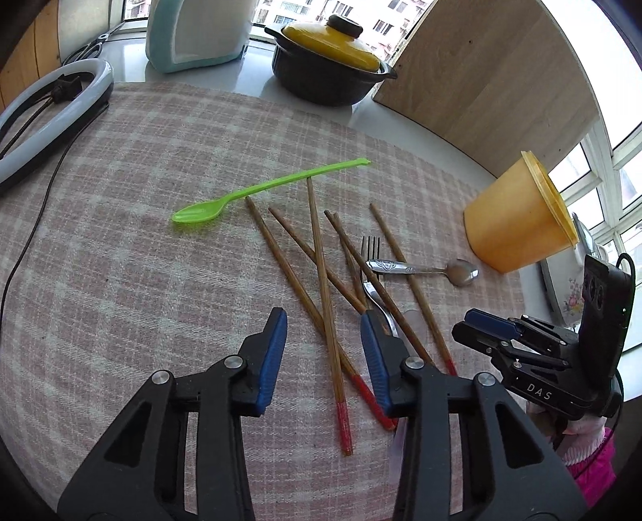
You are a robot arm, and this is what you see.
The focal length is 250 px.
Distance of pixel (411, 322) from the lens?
about 20.6 cm
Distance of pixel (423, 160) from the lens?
about 33.6 cm
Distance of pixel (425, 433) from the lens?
about 4.6 cm
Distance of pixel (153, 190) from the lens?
about 16.0 cm
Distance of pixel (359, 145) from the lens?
about 28.1 cm
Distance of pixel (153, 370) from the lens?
about 11.6 cm
